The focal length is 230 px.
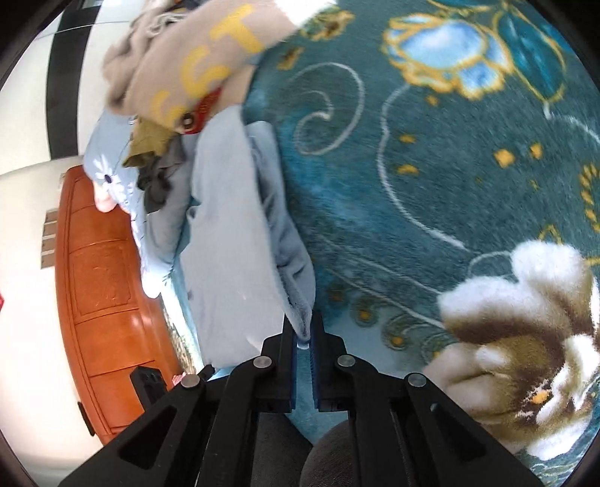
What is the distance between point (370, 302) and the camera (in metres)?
0.144

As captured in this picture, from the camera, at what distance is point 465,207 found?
3.57 inches

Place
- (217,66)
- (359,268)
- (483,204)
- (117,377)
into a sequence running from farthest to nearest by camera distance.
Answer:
(117,377) → (217,66) → (359,268) → (483,204)

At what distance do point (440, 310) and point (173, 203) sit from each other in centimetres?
43.5

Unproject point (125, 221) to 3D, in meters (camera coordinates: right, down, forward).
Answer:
(-0.963, -0.196, 1.004)

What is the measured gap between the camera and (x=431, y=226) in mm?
107

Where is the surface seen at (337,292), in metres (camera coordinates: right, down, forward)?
(0.028, 0.025, 0.164)

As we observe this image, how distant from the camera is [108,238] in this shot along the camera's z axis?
0.914 metres

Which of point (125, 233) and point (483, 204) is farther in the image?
point (125, 233)

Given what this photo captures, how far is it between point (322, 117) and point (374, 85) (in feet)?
0.158

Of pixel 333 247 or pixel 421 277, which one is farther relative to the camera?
pixel 333 247

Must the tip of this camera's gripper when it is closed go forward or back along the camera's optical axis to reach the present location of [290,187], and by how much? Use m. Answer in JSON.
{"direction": "forward", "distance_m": 0.055}

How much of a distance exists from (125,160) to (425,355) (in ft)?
1.698

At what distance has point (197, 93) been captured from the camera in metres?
0.190

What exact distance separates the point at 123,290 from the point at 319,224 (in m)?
1.147

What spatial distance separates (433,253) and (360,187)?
0.061 metres

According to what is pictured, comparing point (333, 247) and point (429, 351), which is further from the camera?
point (333, 247)

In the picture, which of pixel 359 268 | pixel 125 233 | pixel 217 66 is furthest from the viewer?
pixel 125 233

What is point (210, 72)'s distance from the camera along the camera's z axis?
17.4 cm

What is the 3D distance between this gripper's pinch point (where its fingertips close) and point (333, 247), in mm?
59

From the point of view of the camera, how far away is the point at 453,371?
0.326 ft

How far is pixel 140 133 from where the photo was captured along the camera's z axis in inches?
11.40

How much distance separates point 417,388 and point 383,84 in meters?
0.160

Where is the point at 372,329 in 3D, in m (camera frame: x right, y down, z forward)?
(0.050, 0.049, 0.145)

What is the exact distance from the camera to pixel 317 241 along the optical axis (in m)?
0.172

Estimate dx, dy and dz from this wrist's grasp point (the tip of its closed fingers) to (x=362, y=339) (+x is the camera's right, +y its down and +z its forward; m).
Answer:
(0.044, 0.022, 0.024)

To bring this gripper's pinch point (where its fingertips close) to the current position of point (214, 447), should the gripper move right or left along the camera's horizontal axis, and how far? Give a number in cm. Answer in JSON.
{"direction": "left", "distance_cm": 2.3}
